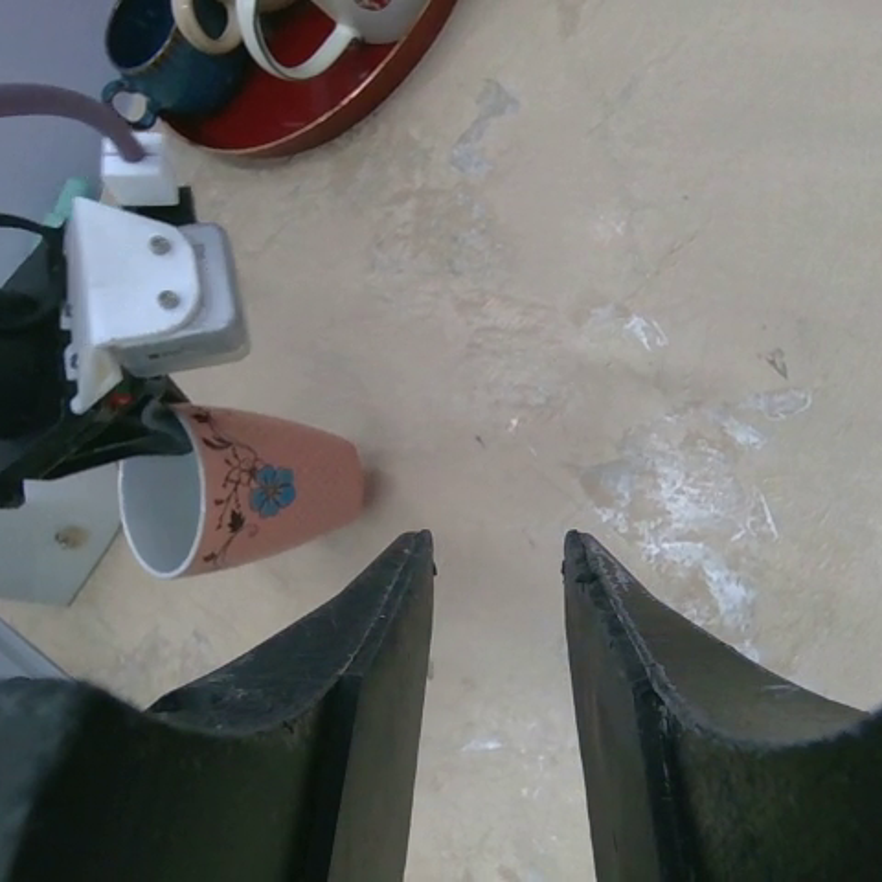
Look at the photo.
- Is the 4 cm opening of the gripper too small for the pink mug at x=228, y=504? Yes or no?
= Yes
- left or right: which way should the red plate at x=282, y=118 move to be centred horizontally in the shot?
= right
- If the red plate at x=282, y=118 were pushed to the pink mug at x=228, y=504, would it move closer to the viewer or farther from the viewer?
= closer
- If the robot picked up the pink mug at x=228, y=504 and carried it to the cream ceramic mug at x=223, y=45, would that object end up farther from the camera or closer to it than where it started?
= farther
